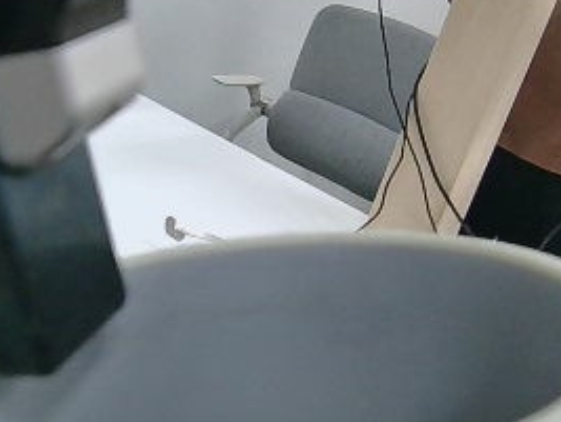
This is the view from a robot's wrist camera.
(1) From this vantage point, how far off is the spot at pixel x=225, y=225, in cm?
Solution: 120.2
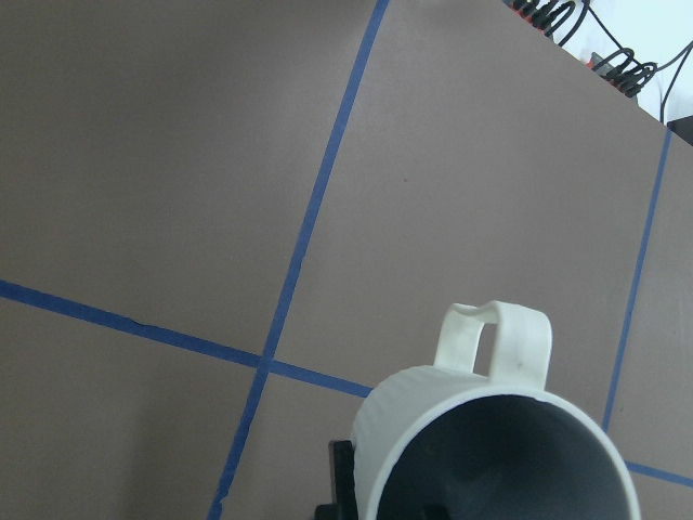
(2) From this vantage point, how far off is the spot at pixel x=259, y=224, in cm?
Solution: 38.9
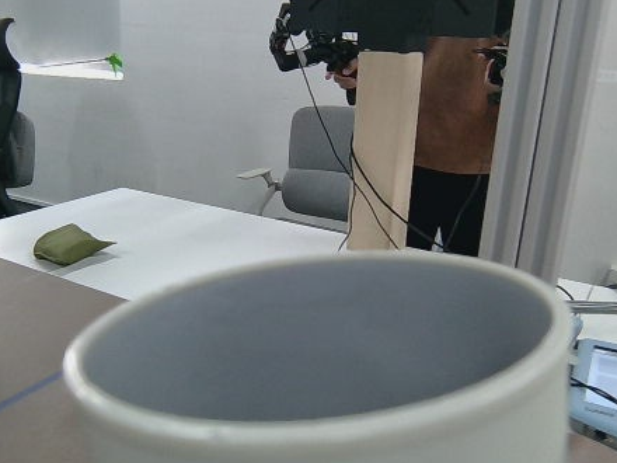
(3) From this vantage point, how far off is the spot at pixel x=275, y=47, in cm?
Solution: 132.4
